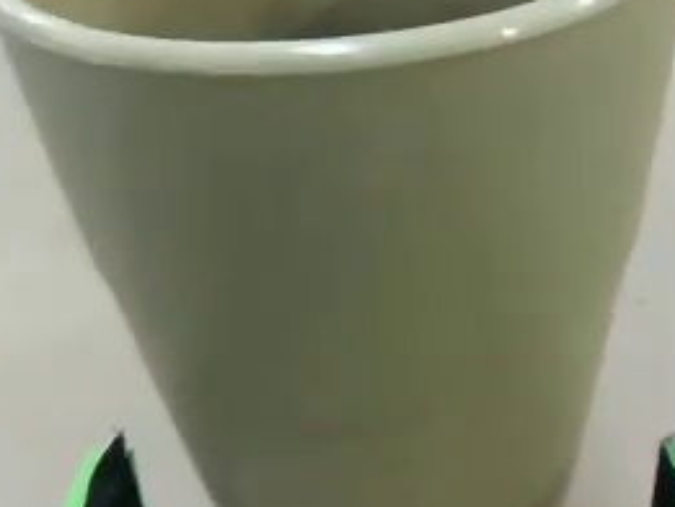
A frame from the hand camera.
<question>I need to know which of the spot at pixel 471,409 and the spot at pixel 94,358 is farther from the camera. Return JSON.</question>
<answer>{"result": "spot at pixel 94,358"}</answer>
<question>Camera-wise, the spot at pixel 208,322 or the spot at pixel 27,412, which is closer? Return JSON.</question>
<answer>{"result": "spot at pixel 208,322"}</answer>
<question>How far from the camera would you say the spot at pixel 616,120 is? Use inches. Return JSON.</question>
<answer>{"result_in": 3.8}</answer>
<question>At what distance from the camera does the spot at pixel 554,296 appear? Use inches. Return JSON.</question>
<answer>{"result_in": 4.2}</answer>
